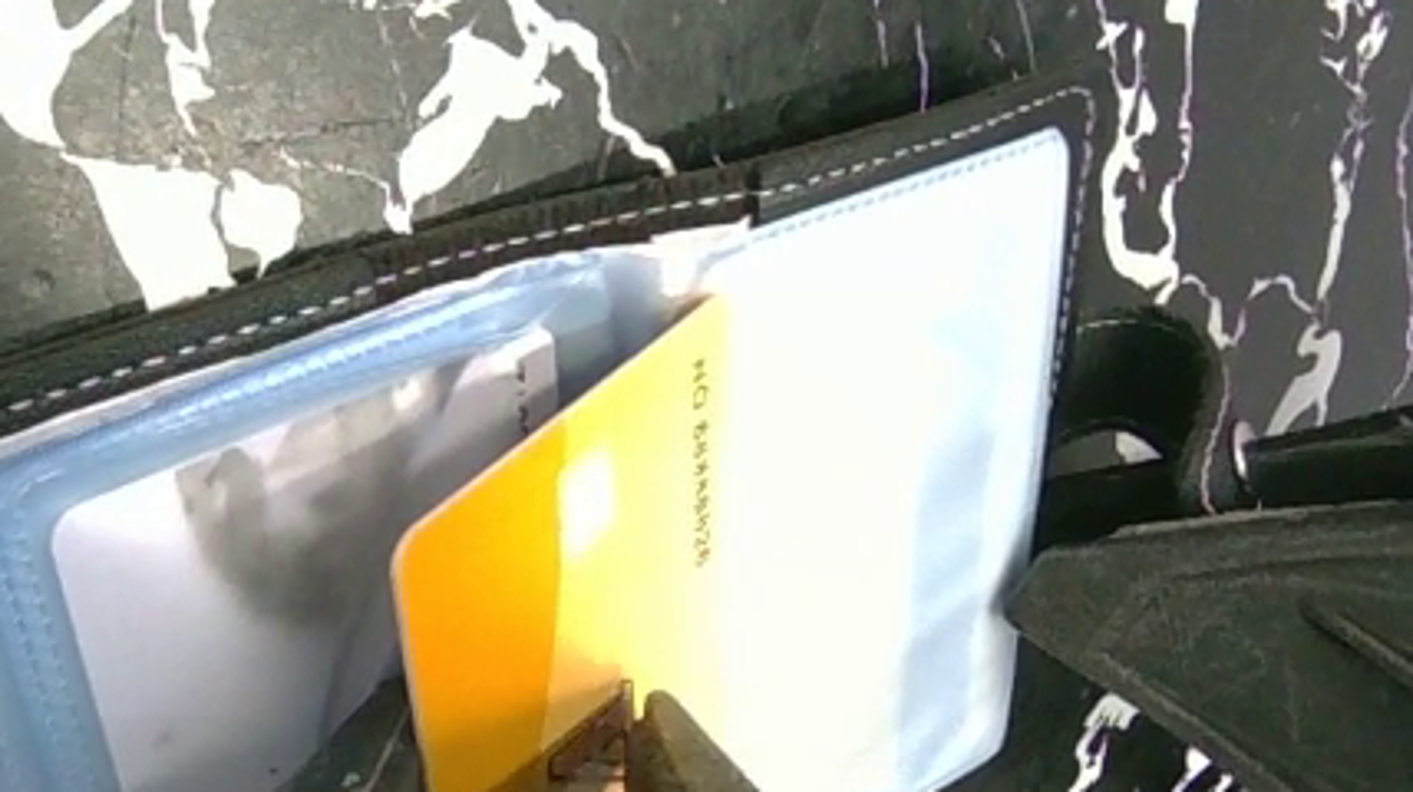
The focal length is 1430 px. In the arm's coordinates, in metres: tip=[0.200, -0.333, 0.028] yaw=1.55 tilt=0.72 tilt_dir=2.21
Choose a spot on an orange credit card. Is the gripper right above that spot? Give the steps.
Orange credit card: pixel (552, 572)
Going straight down, the gripper lands at: (519, 714)
Gap right in the image ≈ 0.001 m
Gap up in the image ≈ 0.019 m
Image right, in the arm's axes = (cos(yaw), sin(yaw)) = (cos(1.55), sin(1.55)) = (0.021, 1.000)
Image up, in the arm's axes = (-sin(yaw), cos(yaw)) = (-1.000, 0.021)
Move = gap right · image right + gap up · image up = 0.001 · (0.021, 1.000) + 0.019 · (-1.000, 0.021) = (-0.019, 0.001) m
Goal = tip + move = (0.200, -0.333) + (-0.019, 0.001) = (0.181, -0.332) m
Length of the move = √((-0.019)² + 0.001²) = 0.019 m
Lined up (within 0.02 m)? 0.019 < 0.02, so yes
